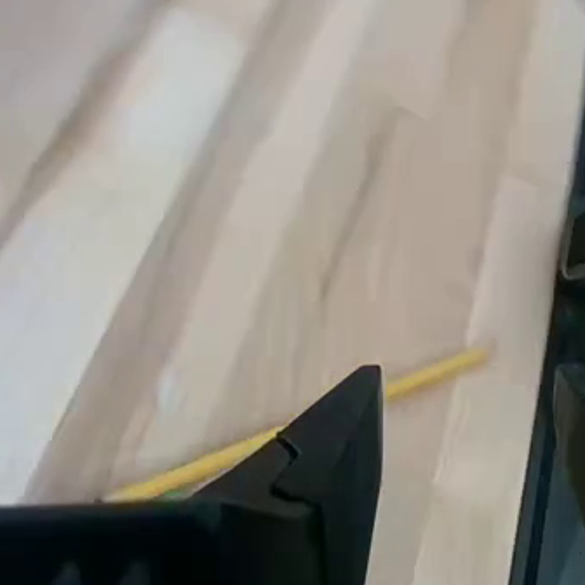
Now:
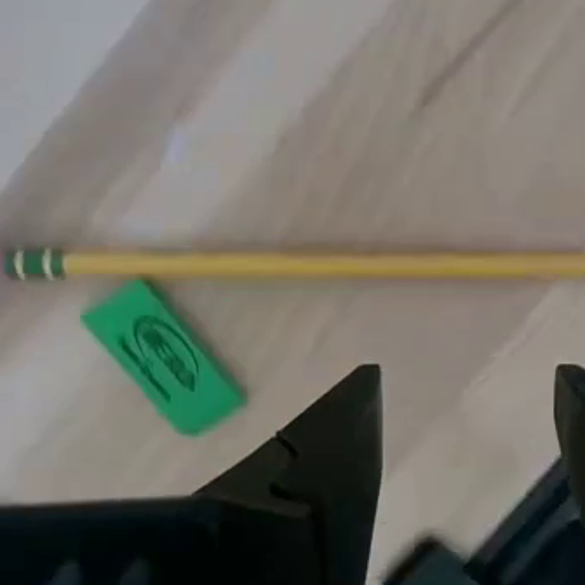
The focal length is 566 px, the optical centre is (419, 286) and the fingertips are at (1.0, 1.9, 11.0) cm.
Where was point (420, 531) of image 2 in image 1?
out of view
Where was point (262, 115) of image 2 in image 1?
[221, 341]
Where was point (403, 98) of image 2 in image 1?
[309, 295]
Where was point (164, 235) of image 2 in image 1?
[176, 452]
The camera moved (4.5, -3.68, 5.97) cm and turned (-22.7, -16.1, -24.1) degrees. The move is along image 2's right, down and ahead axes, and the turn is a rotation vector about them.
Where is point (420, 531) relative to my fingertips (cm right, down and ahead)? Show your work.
Same point in image 1: out of view, so can't triangulate
Estimated depth ≈ 19.6 cm
Right of the camera = (x - centre x) * depth / focal length = (420 - 419) * 19.6 / 566 = 0.0 cm
Down from the camera = (y - centre y) * depth / focal length = (531 - 286) * 19.6 / 566 = 8.5 cm
Offset = (right, down, depth) - fingertips = (0.0, 8.5, 19.6) - (1.0, 1.9, 11.0) = (-1.0, 6.6, 8.6) cm
Would closing now pinch that exact spot? no
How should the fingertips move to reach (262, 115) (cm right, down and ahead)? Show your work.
Same point in image 1: (221, 341)
Lens distortion: small
Corrected for the turn = (221, 341) rotated by (22.7, 16.1, 24.1) degrees = (421, 65)
Parallax in x = 421 - 262 = 159 px
Pixels from centre = 421 - 419 = 2 px
Depth = (focal length * move right - pixels from centre * move ahead) / parallax = (566 * 4.5 - 2 * 5.97) / 159 = (2547 - 11.94) / 159 = 2535.06 / 159 = 15.9 cm
Right of the camera = (x - centre x) * depth / focal length = (262 - 419) * 15.9 / 566 = -4.4 cm
Down from the camera = (y - centre y) * depth / focal length = (115 - 286) * 15.9 / 566 = -4.8 cm
Offset = (right, down, depth) - fingertips = (-4.4, -4.8, 15.9) - (1.0, 1.9, 11.0) = (-5.4, -6.7, 4.9) cm
Would closing now pinch that exact spot? no
